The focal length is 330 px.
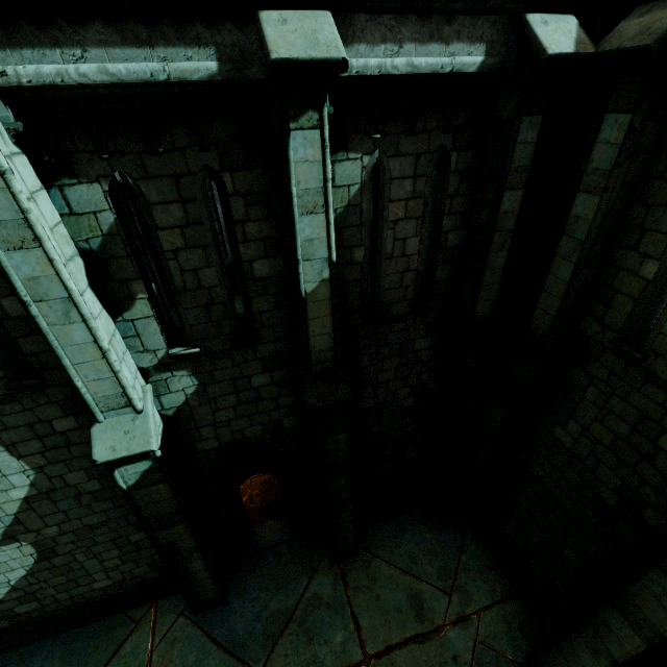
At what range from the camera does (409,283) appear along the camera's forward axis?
588 cm

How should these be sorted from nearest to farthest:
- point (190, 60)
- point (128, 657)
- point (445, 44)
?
point (190, 60) < point (445, 44) < point (128, 657)

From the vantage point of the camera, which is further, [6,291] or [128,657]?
[128,657]

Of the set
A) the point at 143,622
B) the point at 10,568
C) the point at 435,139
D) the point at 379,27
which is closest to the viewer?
the point at 379,27

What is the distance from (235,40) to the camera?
3.36m

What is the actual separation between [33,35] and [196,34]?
1384mm

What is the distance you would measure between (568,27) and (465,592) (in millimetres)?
10240

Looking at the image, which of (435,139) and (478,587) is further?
(478,587)

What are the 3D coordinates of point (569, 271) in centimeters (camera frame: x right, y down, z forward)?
(359, -94, 507)

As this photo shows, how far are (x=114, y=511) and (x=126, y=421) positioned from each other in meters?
2.80

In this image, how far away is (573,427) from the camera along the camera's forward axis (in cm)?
596

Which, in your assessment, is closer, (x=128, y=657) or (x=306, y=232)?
(x=306, y=232)

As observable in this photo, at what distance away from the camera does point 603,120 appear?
4.22 meters

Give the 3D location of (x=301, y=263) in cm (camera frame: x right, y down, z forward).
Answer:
(-44, -96, 457)

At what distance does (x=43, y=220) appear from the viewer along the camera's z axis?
3553mm

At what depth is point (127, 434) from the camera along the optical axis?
5008mm

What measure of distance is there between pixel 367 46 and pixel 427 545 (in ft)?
32.9

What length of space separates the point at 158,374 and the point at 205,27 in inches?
178

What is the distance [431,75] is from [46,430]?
753cm

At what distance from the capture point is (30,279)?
3.75 meters

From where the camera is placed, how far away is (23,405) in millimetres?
5020

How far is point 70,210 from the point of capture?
3.90 m

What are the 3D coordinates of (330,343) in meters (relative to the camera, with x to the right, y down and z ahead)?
(-0.04, 0.16, 5.49)
